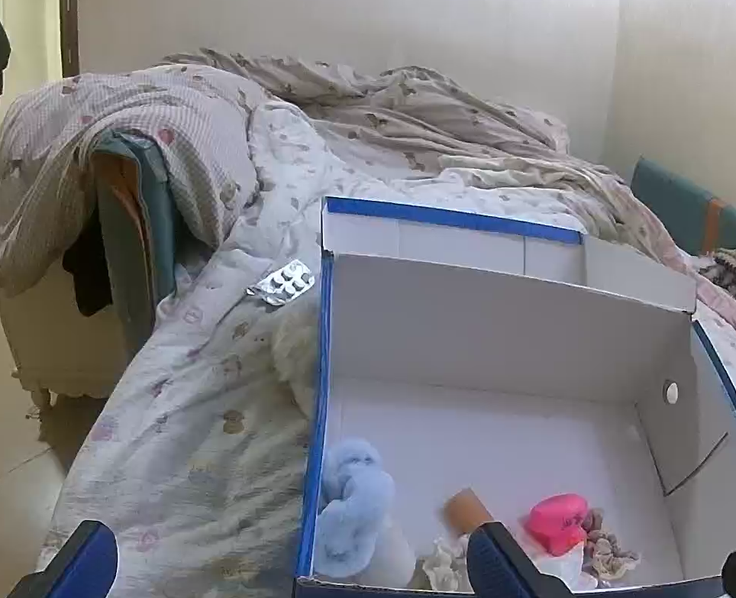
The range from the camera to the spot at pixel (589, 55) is 165 cm.
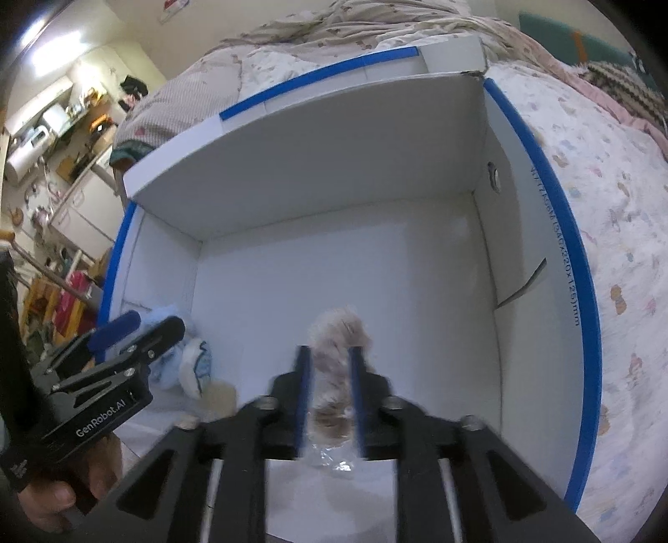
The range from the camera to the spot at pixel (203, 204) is 23 cm.
